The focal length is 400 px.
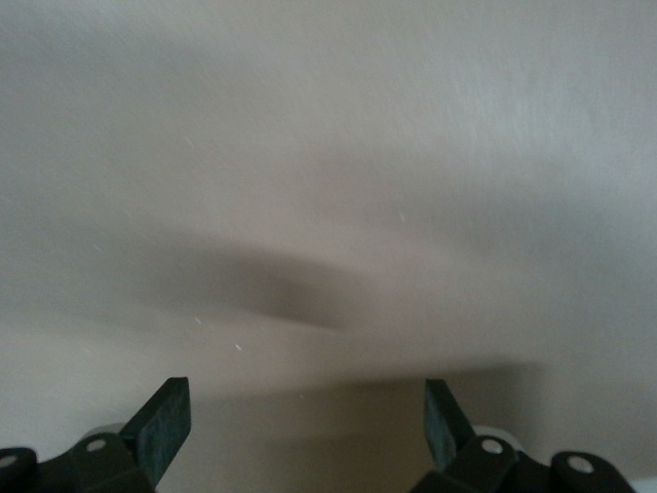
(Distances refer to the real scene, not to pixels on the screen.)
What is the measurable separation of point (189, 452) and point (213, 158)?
0.586ft

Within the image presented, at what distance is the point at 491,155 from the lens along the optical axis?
183 millimetres

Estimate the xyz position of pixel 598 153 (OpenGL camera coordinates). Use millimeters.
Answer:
(126, 46, -186)

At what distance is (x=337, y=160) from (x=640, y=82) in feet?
0.455

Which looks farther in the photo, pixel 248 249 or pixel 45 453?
pixel 45 453

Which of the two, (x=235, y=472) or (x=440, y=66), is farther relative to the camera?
(x=235, y=472)

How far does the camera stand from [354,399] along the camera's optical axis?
0.761ft

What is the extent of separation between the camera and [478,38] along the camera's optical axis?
16.5 cm

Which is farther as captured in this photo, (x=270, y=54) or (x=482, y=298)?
(x=482, y=298)

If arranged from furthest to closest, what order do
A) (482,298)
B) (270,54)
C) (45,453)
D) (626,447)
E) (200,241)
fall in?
1. (626,447)
2. (45,453)
3. (482,298)
4. (200,241)
5. (270,54)

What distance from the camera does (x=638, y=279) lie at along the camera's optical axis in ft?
0.699

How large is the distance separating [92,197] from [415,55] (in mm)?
156

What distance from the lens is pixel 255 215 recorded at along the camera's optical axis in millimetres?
188

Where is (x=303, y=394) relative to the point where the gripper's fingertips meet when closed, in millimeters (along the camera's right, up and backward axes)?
(-6, -21, -64)

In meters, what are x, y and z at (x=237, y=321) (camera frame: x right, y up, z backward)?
(-0.049, -0.037, -0.208)

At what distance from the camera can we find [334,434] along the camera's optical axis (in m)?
0.241

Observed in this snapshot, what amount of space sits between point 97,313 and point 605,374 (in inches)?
11.38

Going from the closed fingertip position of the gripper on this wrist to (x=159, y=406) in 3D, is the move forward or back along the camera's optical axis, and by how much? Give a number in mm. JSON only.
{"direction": "back", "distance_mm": 39}

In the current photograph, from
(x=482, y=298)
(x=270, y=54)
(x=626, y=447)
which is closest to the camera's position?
(x=270, y=54)

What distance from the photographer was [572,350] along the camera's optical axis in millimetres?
228

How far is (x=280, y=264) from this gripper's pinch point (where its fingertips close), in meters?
0.067

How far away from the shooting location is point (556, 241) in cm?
20.2

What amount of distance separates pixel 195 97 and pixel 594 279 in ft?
0.718

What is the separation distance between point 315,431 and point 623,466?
0.211 meters

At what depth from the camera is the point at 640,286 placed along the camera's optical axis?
21.5 cm

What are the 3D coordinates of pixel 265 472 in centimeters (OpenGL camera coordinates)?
(-4.2, -14.0, -25.0)

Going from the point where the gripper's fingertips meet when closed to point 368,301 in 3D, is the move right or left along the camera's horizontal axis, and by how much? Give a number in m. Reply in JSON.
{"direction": "right", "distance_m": 0.029}
